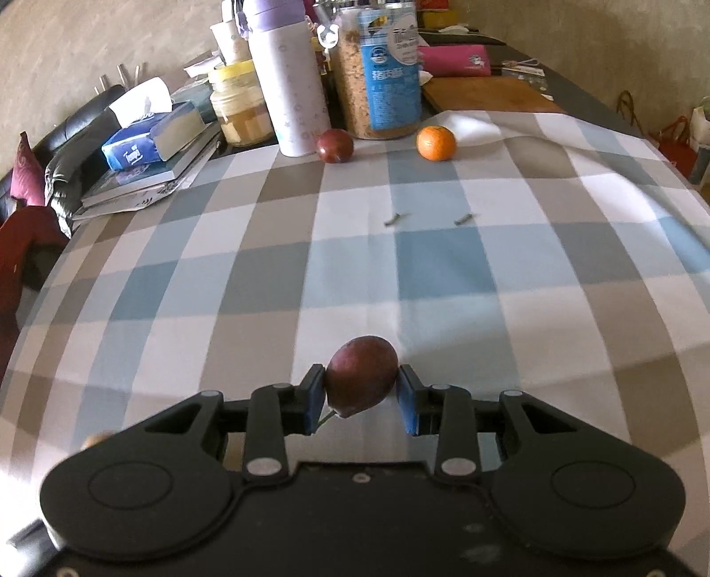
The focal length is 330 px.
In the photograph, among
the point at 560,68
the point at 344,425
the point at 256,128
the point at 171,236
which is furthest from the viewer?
the point at 560,68

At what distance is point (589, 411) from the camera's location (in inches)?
5.71

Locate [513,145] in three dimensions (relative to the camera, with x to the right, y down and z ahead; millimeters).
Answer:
(159, -155, 304)

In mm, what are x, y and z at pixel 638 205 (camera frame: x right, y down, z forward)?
(267, -83, 231)

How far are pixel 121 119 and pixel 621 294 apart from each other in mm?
695

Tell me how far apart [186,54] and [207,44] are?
12.3 cm

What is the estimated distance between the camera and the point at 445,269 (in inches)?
8.71

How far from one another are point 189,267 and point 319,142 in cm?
17.7

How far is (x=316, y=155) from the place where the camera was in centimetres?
34.6

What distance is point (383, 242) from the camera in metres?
0.246

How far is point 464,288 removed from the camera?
209 millimetres

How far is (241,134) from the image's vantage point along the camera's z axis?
37.7 cm

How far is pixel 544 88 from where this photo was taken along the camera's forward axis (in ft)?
1.452

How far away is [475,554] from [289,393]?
0.246ft

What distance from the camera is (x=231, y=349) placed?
205 mm

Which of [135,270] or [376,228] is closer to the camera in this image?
[376,228]

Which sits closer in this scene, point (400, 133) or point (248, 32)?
point (248, 32)

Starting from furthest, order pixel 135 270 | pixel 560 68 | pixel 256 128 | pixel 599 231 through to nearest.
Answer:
pixel 560 68 > pixel 256 128 > pixel 135 270 > pixel 599 231

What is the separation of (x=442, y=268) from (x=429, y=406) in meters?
0.141

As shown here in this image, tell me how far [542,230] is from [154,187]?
46.9cm

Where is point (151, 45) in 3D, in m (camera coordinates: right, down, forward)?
(-1.014, -1.179, 1.001)

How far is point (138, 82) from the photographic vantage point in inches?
44.82

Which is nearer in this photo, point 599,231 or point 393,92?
point 599,231
